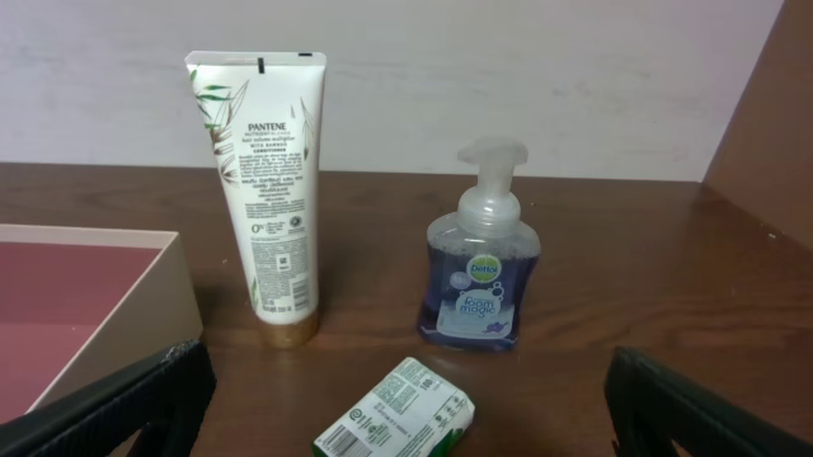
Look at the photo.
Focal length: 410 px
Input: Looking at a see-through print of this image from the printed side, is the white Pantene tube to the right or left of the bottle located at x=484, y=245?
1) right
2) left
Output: 2
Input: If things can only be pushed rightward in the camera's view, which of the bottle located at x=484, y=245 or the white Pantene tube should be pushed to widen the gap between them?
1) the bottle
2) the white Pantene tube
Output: 1
